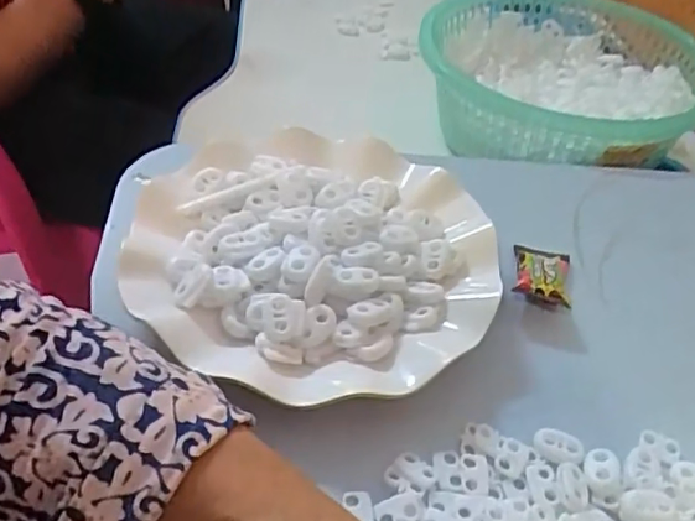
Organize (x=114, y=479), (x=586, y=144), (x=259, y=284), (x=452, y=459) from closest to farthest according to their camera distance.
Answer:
(x=114, y=479)
(x=452, y=459)
(x=259, y=284)
(x=586, y=144)

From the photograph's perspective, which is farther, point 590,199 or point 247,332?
point 590,199

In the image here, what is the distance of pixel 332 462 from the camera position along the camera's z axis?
290 mm

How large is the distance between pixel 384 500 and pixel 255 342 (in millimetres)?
89

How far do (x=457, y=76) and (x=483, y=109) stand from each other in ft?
0.13

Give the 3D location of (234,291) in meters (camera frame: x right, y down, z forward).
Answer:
(-0.053, 0.015, 0.330)

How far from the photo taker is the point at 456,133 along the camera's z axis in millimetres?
577

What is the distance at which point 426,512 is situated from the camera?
279 millimetres

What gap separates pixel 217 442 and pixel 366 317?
10.9 cm

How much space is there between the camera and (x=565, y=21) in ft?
2.13

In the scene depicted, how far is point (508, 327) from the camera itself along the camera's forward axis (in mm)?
341

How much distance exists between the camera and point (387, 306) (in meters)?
0.33

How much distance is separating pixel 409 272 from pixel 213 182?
0.12 meters

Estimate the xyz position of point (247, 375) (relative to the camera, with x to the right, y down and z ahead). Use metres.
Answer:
(-0.042, 0.048, 0.294)

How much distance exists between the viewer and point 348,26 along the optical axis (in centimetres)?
79.3

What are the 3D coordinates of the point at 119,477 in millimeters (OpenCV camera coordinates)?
(-73, 70, 227)

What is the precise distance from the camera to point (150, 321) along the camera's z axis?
1.022 ft

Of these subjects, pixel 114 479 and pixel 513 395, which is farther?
pixel 513 395

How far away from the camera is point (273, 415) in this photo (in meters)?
0.29

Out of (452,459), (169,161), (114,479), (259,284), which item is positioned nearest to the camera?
(114,479)

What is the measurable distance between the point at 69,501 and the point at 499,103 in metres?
0.39

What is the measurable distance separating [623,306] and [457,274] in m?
0.10

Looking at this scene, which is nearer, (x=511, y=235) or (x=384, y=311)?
(x=384, y=311)
